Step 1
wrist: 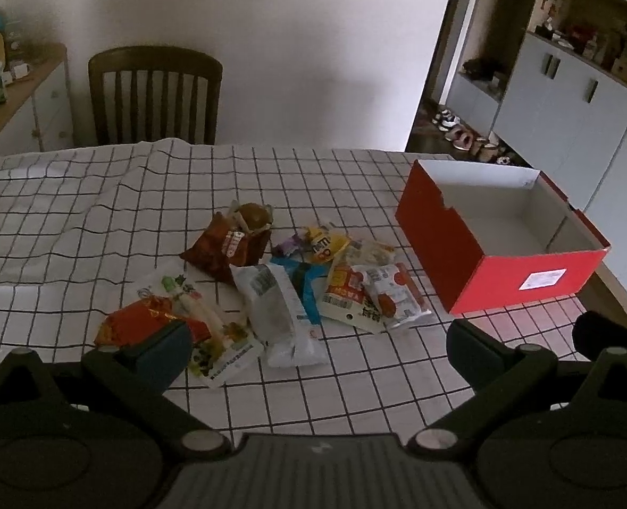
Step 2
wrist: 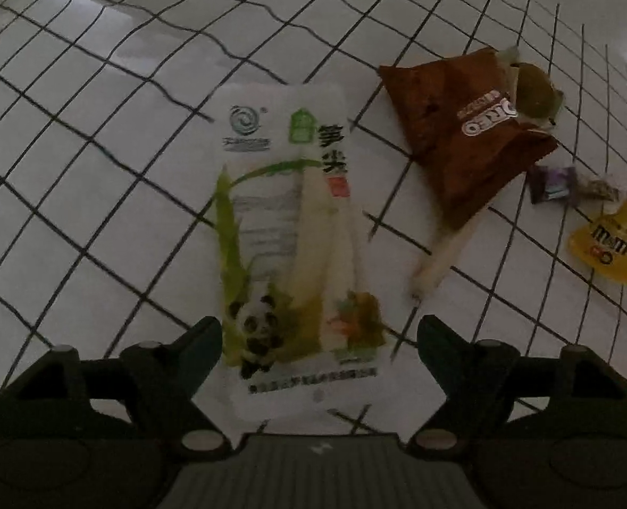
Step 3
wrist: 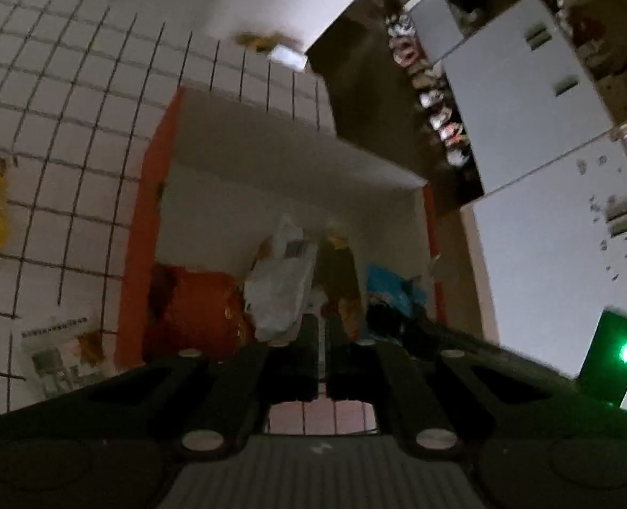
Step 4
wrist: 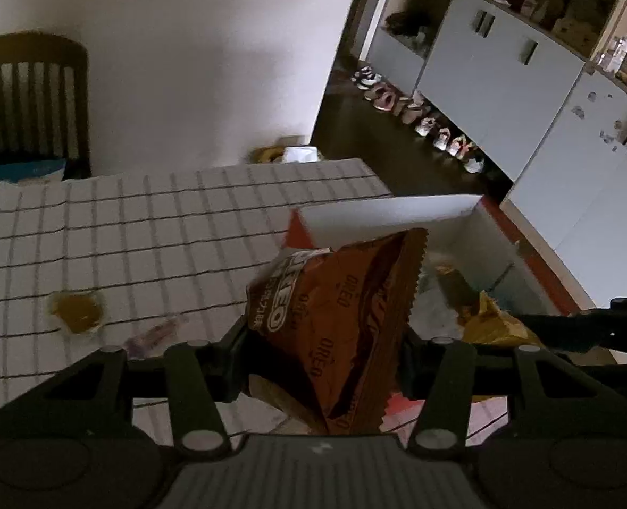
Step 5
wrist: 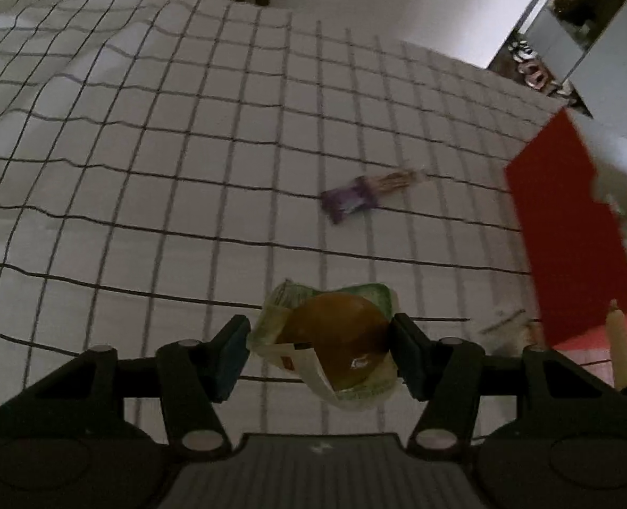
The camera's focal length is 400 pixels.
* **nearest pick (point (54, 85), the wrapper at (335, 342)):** wrapper at (335, 342)
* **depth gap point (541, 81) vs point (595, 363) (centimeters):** 179.7
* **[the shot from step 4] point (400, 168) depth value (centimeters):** 211.0
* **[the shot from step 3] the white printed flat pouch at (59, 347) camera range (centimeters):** 26.0
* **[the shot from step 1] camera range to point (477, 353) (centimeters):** 11.3
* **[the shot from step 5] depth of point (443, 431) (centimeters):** 6.4
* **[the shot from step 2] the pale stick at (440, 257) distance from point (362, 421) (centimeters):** 9.1
